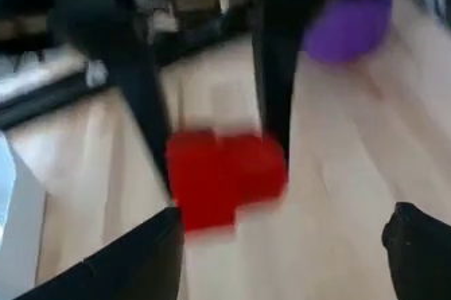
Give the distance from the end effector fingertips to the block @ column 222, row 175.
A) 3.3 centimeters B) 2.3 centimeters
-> A
